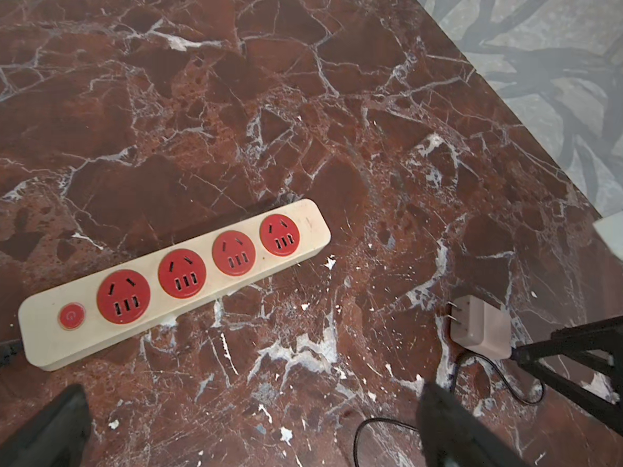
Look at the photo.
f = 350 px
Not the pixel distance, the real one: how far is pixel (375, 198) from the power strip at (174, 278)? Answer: 9.5 inches
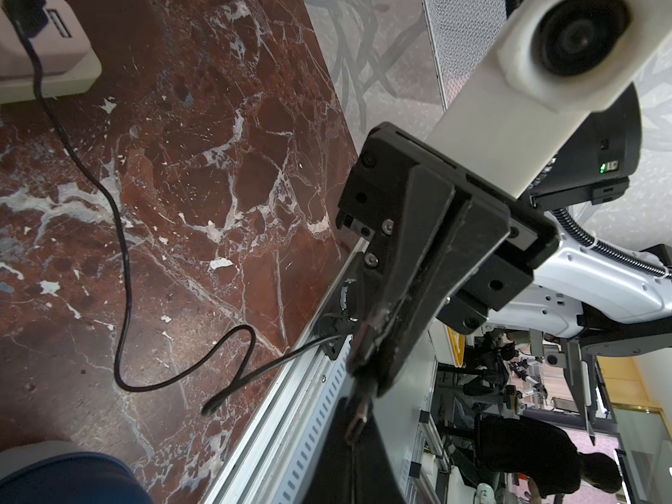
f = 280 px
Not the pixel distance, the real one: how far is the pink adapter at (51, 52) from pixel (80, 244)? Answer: 4.7 inches
